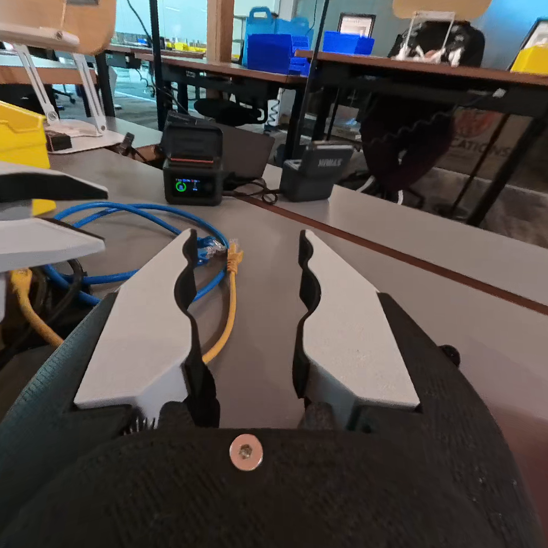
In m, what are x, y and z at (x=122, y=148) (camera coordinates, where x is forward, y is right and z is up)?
(0.482, -0.282, 0.233)

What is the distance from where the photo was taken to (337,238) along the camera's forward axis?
0.357 metres

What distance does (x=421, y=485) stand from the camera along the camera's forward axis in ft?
0.166

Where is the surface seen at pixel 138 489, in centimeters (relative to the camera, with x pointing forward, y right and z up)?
(4.6, -2.2, -3.5)

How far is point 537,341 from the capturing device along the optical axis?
27.0 cm

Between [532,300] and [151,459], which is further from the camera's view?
[532,300]

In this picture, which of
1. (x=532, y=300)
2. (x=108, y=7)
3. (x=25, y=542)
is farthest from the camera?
(x=108, y=7)

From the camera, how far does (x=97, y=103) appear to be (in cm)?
48.4

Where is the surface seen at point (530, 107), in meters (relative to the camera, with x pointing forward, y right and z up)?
(1.151, 0.981, 0.648)

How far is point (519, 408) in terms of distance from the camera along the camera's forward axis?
0.213 metres

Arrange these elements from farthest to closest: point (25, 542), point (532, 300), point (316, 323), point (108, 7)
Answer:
point (108, 7)
point (532, 300)
point (316, 323)
point (25, 542)

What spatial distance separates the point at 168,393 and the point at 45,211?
0.339 meters

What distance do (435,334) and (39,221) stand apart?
0.284m

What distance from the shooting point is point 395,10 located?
1160mm

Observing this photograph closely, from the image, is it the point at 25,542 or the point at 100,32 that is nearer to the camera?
the point at 25,542

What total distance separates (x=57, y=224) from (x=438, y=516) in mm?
149

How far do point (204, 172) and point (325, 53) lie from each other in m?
1.344

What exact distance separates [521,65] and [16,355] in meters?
2.002

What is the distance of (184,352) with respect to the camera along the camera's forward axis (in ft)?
0.237

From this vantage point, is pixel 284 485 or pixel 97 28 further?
pixel 97 28

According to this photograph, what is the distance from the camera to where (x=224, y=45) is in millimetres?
2359

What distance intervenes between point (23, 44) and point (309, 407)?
2.303ft

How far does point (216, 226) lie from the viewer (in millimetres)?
334
